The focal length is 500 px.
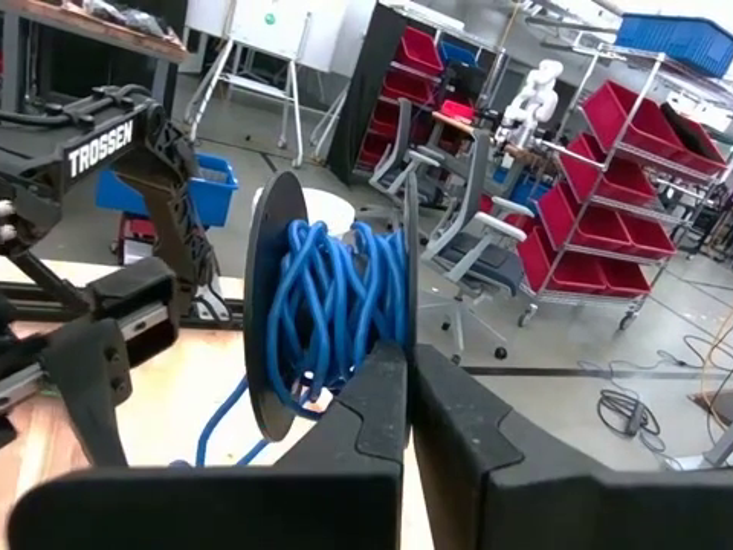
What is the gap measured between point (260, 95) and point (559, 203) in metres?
3.488

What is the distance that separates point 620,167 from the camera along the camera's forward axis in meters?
3.060

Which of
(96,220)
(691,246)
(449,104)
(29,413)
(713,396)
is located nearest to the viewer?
(29,413)

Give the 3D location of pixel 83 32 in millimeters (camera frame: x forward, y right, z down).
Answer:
(1988, -1156, -987)

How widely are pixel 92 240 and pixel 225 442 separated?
2.136 meters

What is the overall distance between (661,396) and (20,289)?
10.881ft

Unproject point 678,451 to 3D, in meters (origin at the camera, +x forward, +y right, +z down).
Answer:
(2.510, 1.592, 0.900)

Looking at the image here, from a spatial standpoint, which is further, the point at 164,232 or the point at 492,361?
the point at 492,361

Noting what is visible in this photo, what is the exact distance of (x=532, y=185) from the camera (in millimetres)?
3537

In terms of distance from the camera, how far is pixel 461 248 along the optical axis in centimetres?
247.3

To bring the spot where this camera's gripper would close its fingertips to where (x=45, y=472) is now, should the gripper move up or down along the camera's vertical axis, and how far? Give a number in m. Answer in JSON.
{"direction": "down", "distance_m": 0.186}

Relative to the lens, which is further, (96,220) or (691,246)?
(691,246)

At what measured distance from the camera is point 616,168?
304.4cm

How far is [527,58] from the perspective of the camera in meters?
5.418

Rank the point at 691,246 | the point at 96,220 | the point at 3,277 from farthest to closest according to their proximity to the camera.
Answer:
the point at 691,246
the point at 96,220
the point at 3,277

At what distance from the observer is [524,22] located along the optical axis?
5.486 metres

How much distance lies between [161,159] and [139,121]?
58 millimetres

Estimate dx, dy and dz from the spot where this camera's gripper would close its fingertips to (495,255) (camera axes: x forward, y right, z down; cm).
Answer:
(242.7, 64.9, -11.6)

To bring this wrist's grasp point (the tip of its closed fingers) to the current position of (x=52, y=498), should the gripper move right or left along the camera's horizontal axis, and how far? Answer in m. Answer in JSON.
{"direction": "left", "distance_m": 0.032}

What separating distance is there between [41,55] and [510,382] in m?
2.973

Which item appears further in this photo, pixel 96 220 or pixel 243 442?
pixel 96 220

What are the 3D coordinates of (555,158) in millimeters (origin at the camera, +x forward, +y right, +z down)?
(3315, 1261, -781)

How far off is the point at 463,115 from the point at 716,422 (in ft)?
9.652

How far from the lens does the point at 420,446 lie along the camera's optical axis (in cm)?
8.9

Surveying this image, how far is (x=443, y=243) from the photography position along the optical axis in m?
2.448

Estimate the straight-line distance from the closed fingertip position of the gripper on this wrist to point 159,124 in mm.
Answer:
424

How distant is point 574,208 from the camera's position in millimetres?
3097
